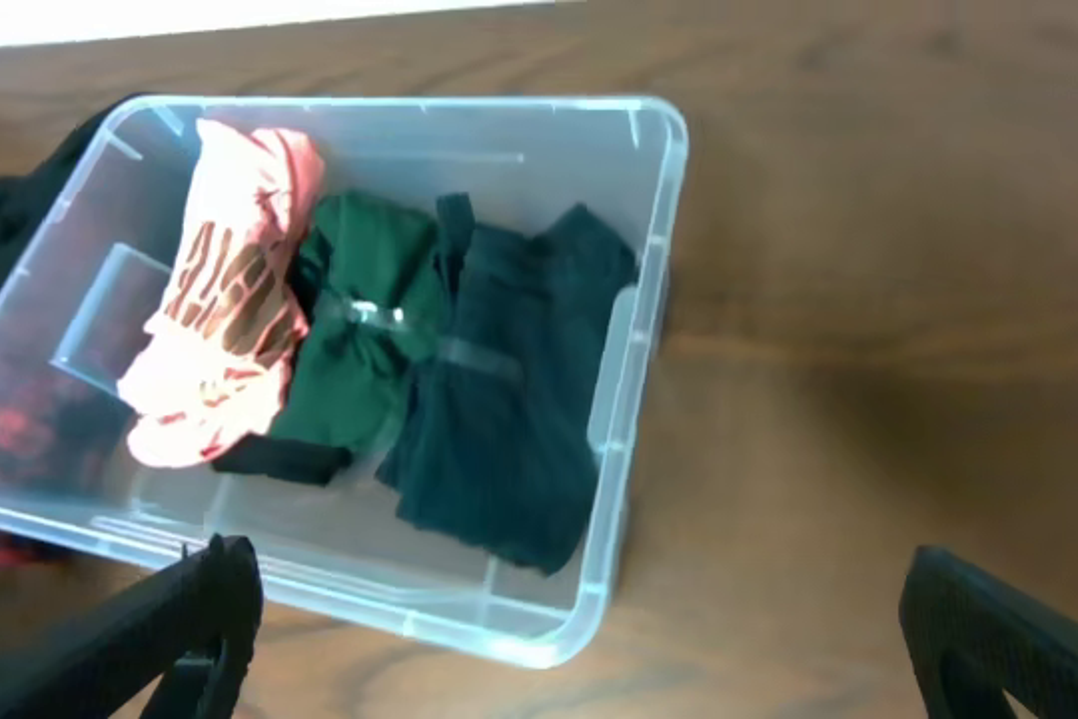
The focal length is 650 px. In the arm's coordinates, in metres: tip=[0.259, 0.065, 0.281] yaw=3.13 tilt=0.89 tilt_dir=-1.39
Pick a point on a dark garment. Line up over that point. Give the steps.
Dark garment: at (492, 462)
Going straight down, the gripper lands at: (702, 644)
Gap right in the picture ≈ -0.099 m
Gap up in the picture ≈ 0.086 m
Picture right, in the arm's axes = (cos(yaw), sin(yaw)) = (cos(3.13), sin(3.13)) = (-1.000, 0.012)
Picture up, in the arm's axes = (-sin(yaw), cos(yaw)) = (-0.012, -1.000)
Move = gap right · picture right + gap up · picture up = -0.099 · (-1.000, 0.012) + 0.086 · (-0.012, -1.000) = (0.098, -0.087) m
New position = tip + move = (0.259, 0.065) + (0.098, -0.087) = (0.357, -0.022) m
Distance to move = √(0.098² + (-0.087)²) = 0.131 m
Lined up before the move (within 0.02 m)? 0.131 ≥ 0.02, so no
